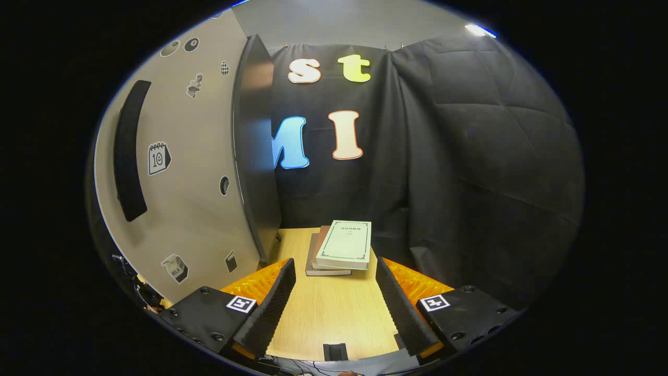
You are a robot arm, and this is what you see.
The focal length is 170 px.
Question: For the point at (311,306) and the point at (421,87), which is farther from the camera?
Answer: The point at (421,87).

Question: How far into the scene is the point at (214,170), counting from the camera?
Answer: 10.1 inches.

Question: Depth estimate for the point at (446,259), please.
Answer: 21.1 inches.

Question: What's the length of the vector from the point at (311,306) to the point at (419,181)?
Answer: 27.1 inches.

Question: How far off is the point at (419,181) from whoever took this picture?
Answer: 26.6 inches.

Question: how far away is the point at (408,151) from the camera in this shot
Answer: 28.1 inches.

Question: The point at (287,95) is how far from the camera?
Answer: 27.6 inches.

